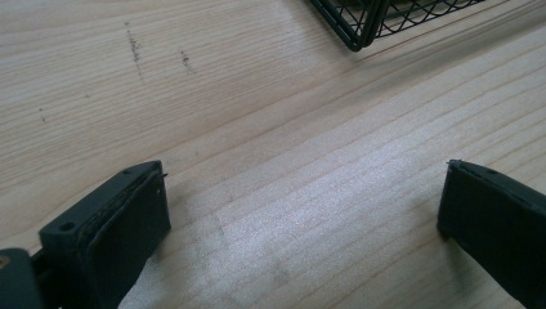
how far away is pixel (228, 14) from the camera in this shot
I need it in meters. Return JSON. -> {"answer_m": 0.145}
What's the z-distance of pixel (478, 195) from the camera? I need it in meters. Return JSON. -> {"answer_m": 0.073}
Range to pixel (223, 161)? I need it in meters. Return JSON. -> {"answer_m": 0.109}
From the camera, how far is pixel (207, 202)? I need it in meters. Return JSON. -> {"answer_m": 0.101}
